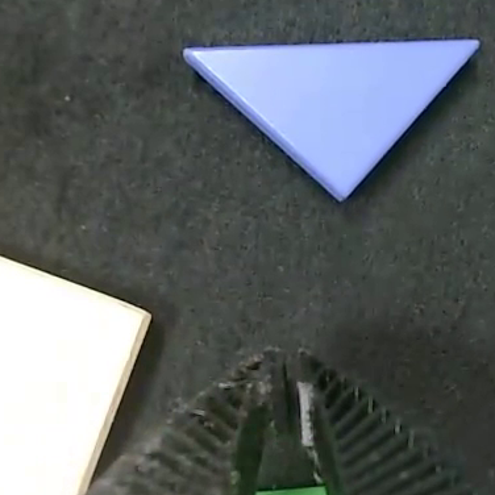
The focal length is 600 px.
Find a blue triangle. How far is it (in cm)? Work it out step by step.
Position in the image: (335, 100)
Endpoints: (331, 44), (336, 199)
Size in the image = √((336 - 331)² + (199 - 44)²) = 155 px
True size ≈ 3.4 cm
Distance from the camera = focal length · true size / size in the image = 600 · 3.4 / 155 = 13.2 cm
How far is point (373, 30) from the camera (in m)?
0.14
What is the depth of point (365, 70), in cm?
13.6
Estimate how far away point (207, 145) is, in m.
0.14
